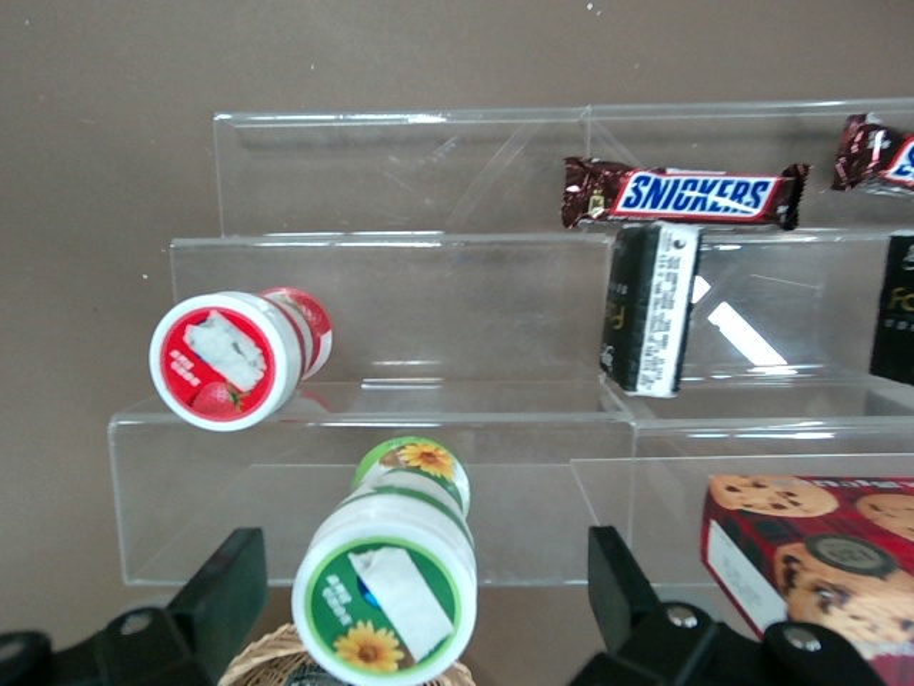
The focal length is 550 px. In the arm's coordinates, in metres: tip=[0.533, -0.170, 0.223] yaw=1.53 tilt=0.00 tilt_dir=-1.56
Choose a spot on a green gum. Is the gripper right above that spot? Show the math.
Green gum: pixel (390, 582)
Spot straight below the gripper: (431, 519)
Error right in the image ≈ -0.011 m
Error up in the image ≈ -0.014 m
Image right, in the arm's axes = (cos(yaw), sin(yaw)) = (cos(1.53), sin(1.53)) = (0.041, 0.999)
Image up, in the arm's axes = (-sin(yaw), cos(yaw)) = (-0.999, 0.041)
Move = error right × image right + error up × image up = -0.011 × (0.041, 0.999) + (-0.014) × (-0.999, 0.041) = (0.014, -0.012) m
Target = tip + move = (0.533, -0.170) + (0.014, -0.012) = (0.547, -0.182) m
Length of the move = √(0.014² + (-0.012)²) = 0.018 m
Lined up (within 0.02 m)? 0.018 < 0.02, so yes
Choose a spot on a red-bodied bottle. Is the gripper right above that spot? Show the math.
Red-bodied bottle: pixel (236, 358)
Spot straight below the gripper: (431, 519)
Error right in the image ≈ -0.078 m
Error up in the image ≈ 0.042 m
Image right, in the arm's axes = (cos(yaw), sin(yaw)) = (cos(1.53), sin(1.53)) = (0.041, 0.999)
Image up, in the arm's axes = (-sin(yaw), cos(yaw)) = (-0.999, 0.041)
Move = error right × image right + error up × image up = -0.078 × (0.041, 0.999) + 0.042 × (-0.999, 0.041) = (-0.045, -0.076) m
Target = tip + move = (0.533, -0.170) + (-0.045, -0.076) = (0.488, -0.246) m
Length of the move = √((-0.045)² + (-0.076)²) = 0.088 m
Lined up (within 0.02 m)? 0.088 ≥ 0.02, so no
